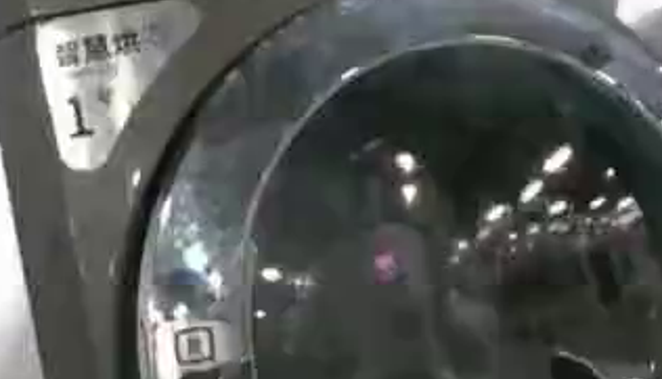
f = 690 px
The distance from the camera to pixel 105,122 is 53 cm.
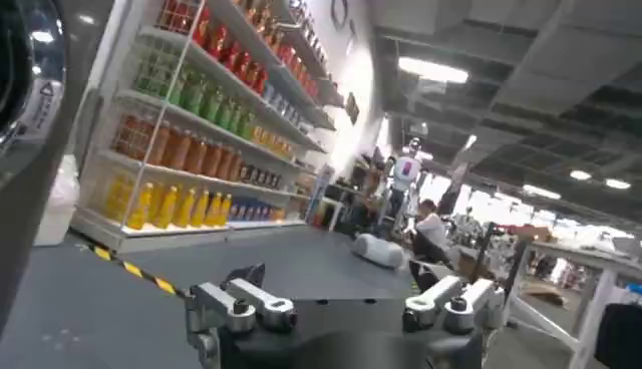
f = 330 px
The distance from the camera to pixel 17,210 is 65 cm.
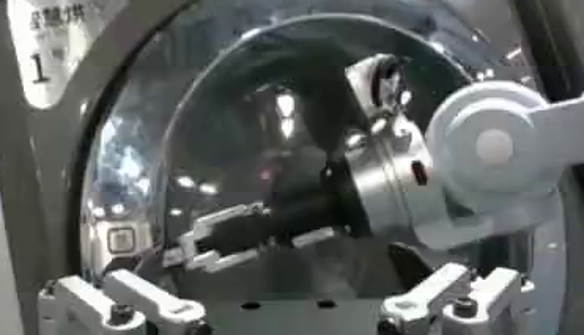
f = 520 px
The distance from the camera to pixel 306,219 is 38 cm.
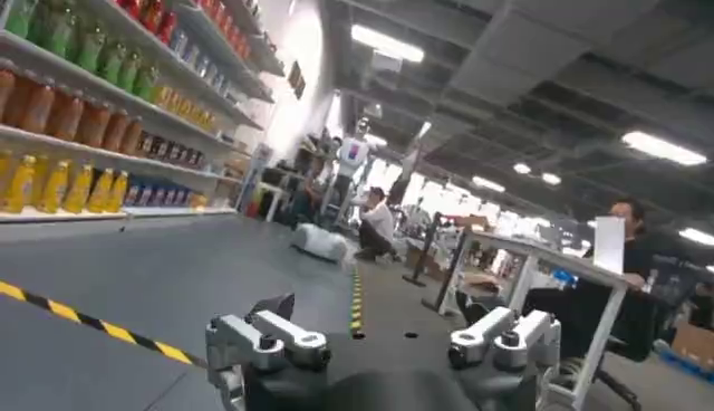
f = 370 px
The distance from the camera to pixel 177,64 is 229 cm.
